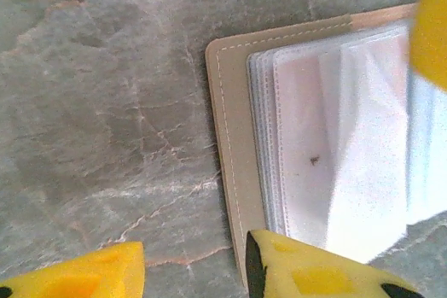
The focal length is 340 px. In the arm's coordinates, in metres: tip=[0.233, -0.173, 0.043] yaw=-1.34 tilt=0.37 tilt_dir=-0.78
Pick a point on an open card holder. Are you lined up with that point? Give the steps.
Open card holder: at (322, 149)
Spot straight below the gripper: (165, 192)
Offset right in the image ≈ 0.064 m
Offset up in the image ≈ 0.013 m
Image right, in the arm's axes = (cos(yaw), sin(yaw)) = (cos(-1.34), sin(-1.34)) = (0.229, -0.973)
Image up, in the arm's axes = (-sin(yaw), cos(yaw)) = (0.973, 0.229)
Move = offset right × image right + offset up × image up = 0.064 × (0.229, -0.973) + 0.013 × (0.973, 0.229) = (0.027, -0.059) m
Target = tip + move = (0.233, -0.173) + (0.027, -0.059) = (0.260, -0.232) m
Length of the move = √(0.027² + (-0.059)²) = 0.065 m
Lined up (within 0.02 m)? 0.065 ≥ 0.02, so no
